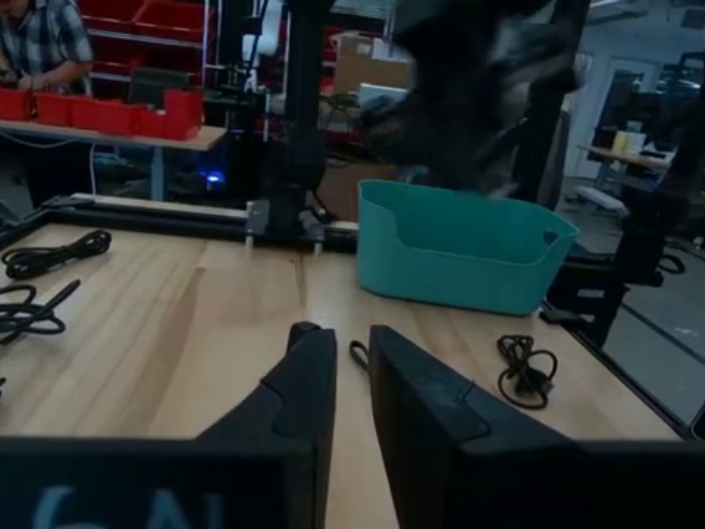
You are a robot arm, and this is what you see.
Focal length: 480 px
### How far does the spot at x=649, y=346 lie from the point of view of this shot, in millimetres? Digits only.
2936

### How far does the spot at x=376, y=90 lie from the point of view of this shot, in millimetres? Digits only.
2521

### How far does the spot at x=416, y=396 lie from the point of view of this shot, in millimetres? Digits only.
74

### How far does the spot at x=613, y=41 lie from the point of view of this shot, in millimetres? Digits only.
4878

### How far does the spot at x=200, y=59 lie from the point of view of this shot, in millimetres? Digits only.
3821

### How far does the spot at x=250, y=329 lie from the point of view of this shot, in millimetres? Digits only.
516

